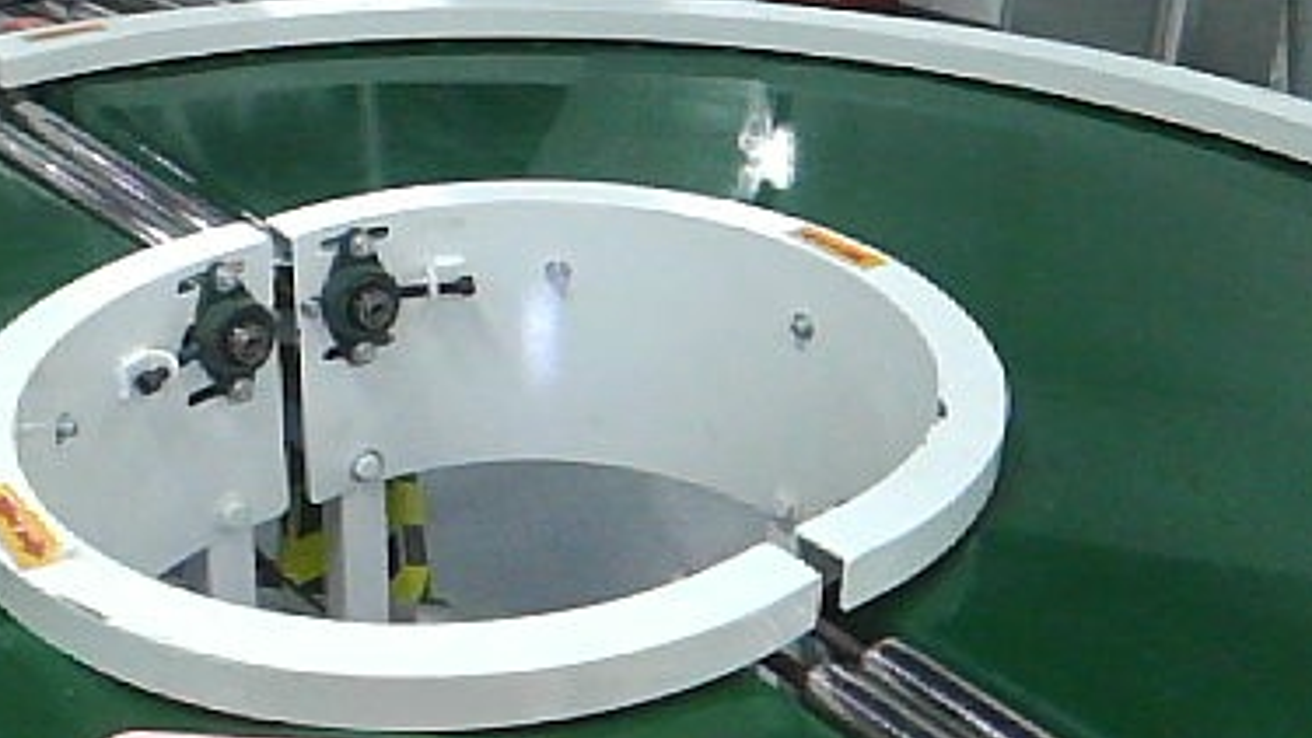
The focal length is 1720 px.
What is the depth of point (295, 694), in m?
0.792
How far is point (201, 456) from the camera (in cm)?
124.5
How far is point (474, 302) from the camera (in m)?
1.334
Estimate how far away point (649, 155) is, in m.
1.502
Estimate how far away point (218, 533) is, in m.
1.283
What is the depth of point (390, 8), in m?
1.765
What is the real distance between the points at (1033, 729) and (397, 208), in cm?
64.8
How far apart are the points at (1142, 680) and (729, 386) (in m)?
0.497
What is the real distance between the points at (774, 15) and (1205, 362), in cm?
71.3
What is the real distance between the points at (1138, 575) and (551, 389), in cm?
54.5
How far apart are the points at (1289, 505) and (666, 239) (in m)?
0.480
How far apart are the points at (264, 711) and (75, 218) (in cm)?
67.0
